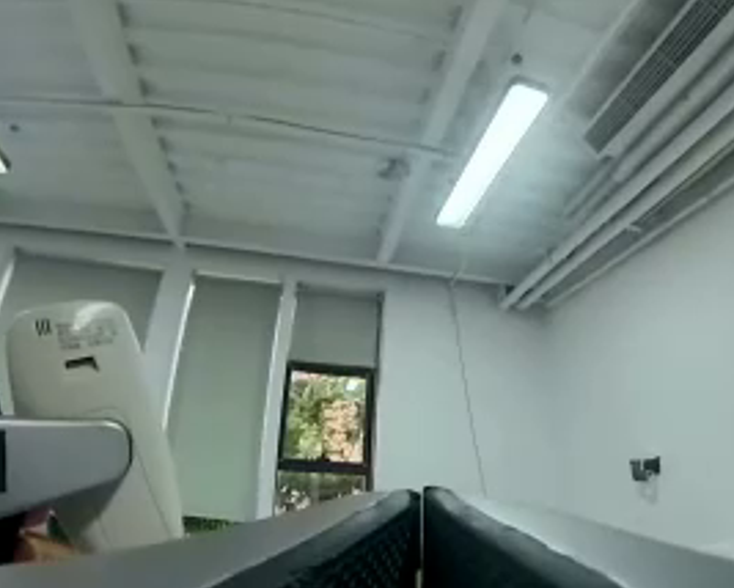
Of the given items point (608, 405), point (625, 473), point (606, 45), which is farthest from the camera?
point (608, 405)

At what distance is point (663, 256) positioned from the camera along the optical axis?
2770 mm

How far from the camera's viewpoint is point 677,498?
225.9cm

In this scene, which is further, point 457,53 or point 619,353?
point 619,353

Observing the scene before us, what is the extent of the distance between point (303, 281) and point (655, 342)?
3347mm

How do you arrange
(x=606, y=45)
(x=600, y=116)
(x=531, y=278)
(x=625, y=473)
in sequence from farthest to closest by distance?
(x=531, y=278), (x=625, y=473), (x=600, y=116), (x=606, y=45)

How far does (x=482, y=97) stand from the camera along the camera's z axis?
2.440 m

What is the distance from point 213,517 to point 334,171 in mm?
3267

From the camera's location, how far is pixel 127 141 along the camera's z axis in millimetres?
2730

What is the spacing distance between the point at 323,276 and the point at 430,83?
2.452 meters

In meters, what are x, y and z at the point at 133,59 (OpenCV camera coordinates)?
(-1.561, -1.515, 2.356)

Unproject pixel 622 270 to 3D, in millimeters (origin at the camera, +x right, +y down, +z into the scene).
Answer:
(2251, -200, 3259)

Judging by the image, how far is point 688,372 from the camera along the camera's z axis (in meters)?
2.395

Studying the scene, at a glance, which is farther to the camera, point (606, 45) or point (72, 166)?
point (72, 166)

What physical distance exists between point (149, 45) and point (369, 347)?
3321 millimetres

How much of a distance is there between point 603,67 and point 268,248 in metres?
3.267

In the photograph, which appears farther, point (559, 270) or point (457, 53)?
point (559, 270)

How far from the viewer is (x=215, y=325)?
4.178 m

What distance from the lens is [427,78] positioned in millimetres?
2366

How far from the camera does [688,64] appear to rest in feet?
5.337

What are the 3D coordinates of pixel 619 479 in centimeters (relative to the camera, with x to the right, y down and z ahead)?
(204.9, 155.8, 289.7)

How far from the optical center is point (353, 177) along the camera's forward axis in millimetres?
3355

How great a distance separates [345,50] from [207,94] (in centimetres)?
104.3
